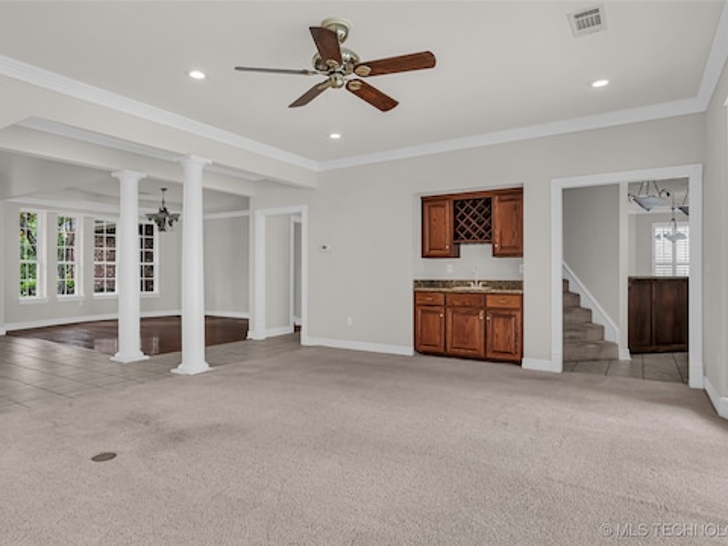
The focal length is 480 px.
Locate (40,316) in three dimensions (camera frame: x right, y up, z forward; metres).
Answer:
(-6.60, -0.88, 9.51)

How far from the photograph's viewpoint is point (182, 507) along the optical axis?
2.31 metres

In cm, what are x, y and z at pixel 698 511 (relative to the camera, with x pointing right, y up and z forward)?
(159, -114, 234)

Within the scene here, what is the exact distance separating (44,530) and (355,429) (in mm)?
1950

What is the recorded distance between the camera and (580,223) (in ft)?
23.1

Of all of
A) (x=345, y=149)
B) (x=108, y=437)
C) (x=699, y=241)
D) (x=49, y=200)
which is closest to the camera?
(x=108, y=437)

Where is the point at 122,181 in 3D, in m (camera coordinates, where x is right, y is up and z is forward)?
(-3.20, 1.21, 6.21)

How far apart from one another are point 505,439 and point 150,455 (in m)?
2.34

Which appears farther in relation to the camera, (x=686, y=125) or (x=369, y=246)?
(x=369, y=246)

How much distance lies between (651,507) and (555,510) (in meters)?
0.48

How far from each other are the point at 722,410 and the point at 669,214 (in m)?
8.42

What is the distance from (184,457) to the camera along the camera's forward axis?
2.93 metres

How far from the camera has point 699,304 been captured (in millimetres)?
4869

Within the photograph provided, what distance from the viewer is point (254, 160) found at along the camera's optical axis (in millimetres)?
6183

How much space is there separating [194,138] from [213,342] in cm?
355

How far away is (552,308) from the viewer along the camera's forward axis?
5593mm

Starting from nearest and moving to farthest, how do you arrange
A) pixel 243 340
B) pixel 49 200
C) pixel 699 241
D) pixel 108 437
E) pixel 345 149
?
pixel 108 437, pixel 699 241, pixel 345 149, pixel 243 340, pixel 49 200

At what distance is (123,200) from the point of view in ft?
20.4

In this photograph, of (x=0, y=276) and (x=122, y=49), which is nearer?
(x=122, y=49)

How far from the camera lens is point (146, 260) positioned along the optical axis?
11.4m

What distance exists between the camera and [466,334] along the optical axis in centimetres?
621

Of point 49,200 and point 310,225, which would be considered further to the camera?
point 49,200

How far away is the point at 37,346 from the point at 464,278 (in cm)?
647
